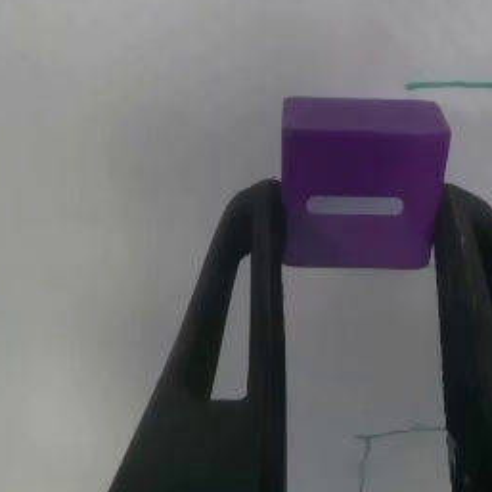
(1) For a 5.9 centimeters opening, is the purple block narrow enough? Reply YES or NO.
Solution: YES
